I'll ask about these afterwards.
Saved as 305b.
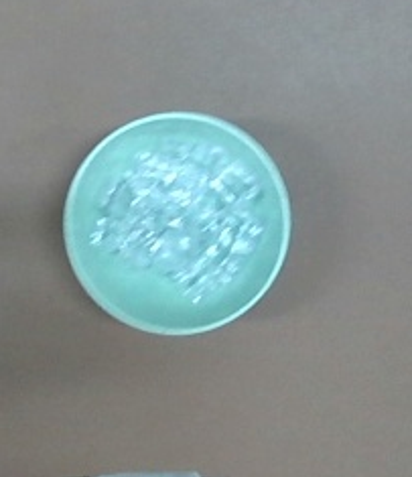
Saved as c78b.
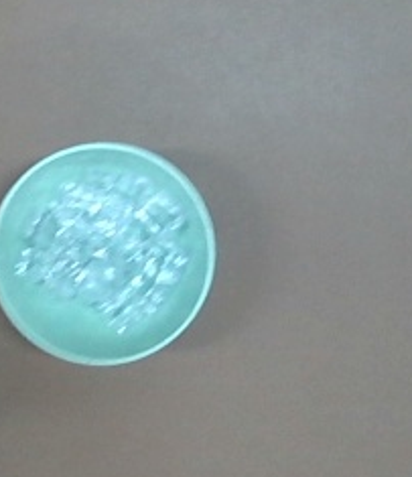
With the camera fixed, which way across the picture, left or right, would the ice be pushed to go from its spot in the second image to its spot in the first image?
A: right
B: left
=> A
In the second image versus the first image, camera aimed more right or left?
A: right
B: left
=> A
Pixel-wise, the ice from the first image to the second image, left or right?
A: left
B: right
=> A
